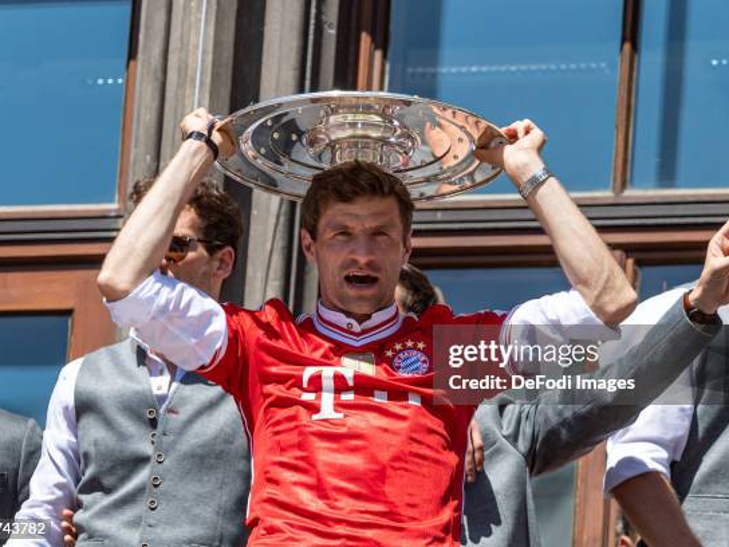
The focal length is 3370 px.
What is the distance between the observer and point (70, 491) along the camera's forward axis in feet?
26.3

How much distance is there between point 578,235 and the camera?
7136 mm

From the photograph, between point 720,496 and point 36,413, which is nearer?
point 720,496

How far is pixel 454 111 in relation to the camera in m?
7.15

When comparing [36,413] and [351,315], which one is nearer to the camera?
[351,315]

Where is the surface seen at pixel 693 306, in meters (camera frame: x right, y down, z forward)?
(0.71, 0.07, 7.25)

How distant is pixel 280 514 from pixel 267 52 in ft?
10.1

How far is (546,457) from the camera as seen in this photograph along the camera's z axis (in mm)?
7883

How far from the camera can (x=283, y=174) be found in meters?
7.70

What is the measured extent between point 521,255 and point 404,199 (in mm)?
2117

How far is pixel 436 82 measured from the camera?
9.92 metres

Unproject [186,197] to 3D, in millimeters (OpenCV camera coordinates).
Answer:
(-385, -164, 7310)

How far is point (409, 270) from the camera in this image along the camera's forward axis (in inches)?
326

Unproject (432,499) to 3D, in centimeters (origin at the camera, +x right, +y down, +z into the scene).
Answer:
(14, 46, 693)

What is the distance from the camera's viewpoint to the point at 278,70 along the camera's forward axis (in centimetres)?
964

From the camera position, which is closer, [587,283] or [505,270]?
[587,283]

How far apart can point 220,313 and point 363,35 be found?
282 centimetres

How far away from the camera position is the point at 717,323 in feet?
23.8

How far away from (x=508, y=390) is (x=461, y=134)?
0.64 meters

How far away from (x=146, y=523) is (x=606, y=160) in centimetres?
238

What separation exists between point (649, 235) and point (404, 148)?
1946mm
